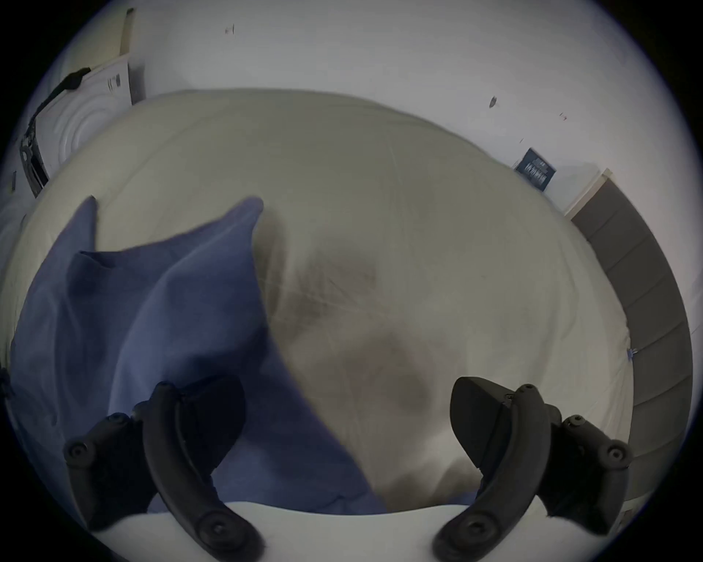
**In terms of depth, which comes first from the camera: point (x=369, y=458) or point (x=347, y=234)?
[A] point (x=369, y=458)
[B] point (x=347, y=234)**
A

**how far away is point (x=347, y=234) from point (x=467, y=148)
[A] 40.6 inches
[B] 19.6 inches
[C] 84.0 inches**
B

**Which sits further from the lens, point (x=408, y=176) or point (x=467, y=148)?
[A] point (x=408, y=176)
[B] point (x=467, y=148)**
B

**What's the distance between point (x=230, y=203) and point (x=369, y=458)?
[A] 7.0 inches
[B] 11.0 inches**
A

**Quick one: depth of point (x=310, y=323)?
[A] 4.0 inches
[B] 1.9 inches**
A

**What is the true 3D distance from point (x=310, y=323) to point (x=408, y=176)?
[A] 7.5 inches
[B] 22.3 inches
[C] 13.0 inches
[D] 38.5 inches**
A

**Depth-wise, which is further back, point (x=230, y=203) or point (x=517, y=297)?
[A] point (x=230, y=203)
[B] point (x=517, y=297)**
B

